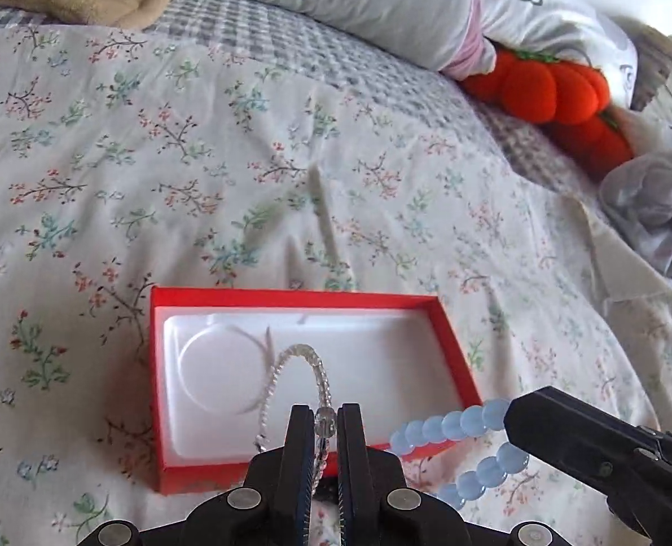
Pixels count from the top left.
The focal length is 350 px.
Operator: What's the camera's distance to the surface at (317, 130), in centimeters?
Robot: 42.1 cm
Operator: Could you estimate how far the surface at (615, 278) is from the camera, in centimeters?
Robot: 51.7 cm
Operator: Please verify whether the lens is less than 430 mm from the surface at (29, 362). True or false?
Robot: True
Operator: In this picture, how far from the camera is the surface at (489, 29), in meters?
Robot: 0.717 m
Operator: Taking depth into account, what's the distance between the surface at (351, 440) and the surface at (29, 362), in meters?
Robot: 0.195 m
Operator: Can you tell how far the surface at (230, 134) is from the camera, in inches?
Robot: 15.1 in
